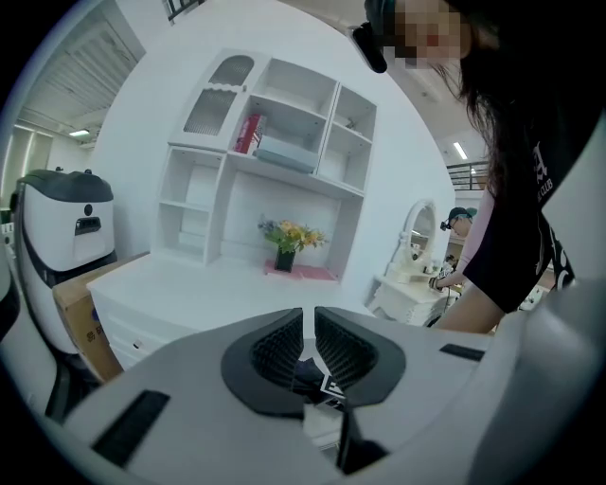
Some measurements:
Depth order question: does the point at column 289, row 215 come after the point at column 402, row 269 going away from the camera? No.
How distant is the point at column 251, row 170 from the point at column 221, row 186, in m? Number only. 0.213
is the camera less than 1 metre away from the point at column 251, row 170 Yes.
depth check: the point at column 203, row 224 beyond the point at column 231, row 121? Yes.
